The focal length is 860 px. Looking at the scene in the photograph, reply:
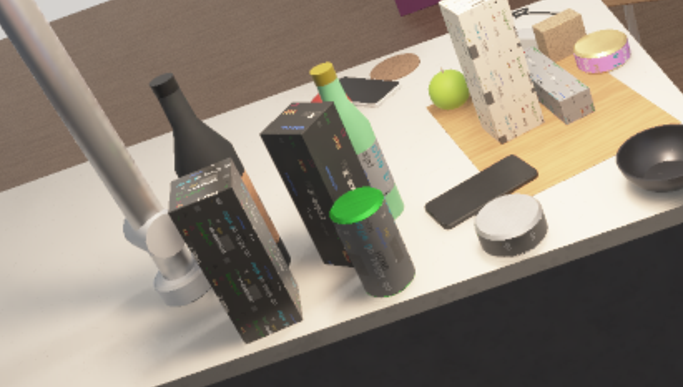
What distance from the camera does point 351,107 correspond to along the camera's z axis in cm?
109.0

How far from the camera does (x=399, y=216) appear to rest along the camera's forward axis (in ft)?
3.811

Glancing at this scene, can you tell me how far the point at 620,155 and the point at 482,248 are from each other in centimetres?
20.4

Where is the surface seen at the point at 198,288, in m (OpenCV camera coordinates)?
(-0.186, 0.123, 1.178)

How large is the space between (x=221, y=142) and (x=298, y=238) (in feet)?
0.680

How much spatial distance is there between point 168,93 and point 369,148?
0.257m

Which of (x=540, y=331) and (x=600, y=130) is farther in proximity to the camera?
(x=600, y=130)

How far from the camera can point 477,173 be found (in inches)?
45.50

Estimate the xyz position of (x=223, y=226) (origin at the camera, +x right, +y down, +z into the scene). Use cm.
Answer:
(-12.9, 3.6, 98.2)

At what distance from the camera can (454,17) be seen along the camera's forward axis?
1.118 meters

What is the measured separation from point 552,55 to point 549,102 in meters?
0.155

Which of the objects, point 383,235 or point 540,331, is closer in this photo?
point 540,331

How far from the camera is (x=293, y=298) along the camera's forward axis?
3.463 feet

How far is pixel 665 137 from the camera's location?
40.55 inches

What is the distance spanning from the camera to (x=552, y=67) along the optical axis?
124.7 centimetres

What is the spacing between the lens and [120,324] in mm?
1210

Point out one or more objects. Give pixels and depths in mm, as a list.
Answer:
- bowl [665, 156]: 1029 mm
- can [602, 52]: 1240 mm
- coaster [396, 67]: 1543 mm

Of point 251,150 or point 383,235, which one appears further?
point 251,150
